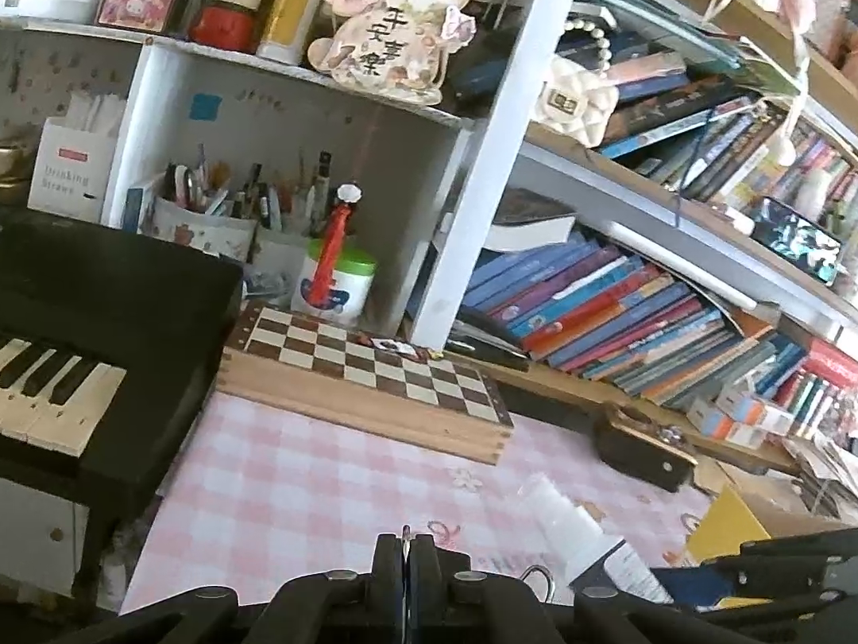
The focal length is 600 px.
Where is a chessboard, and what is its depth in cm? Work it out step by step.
Position in the image: (379, 386)
Endpoints: (226, 344), (512, 421)
Span in the image = √((512 − 226)² + (421 − 344)²) = 296 px
Physical span ≈ 28.4 cm
Depth = focal length × physical span / span in the image = 600 × 28.4 / 296 = 57.6 cm
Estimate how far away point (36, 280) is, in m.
0.498
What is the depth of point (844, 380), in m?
0.873
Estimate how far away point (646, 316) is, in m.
0.781
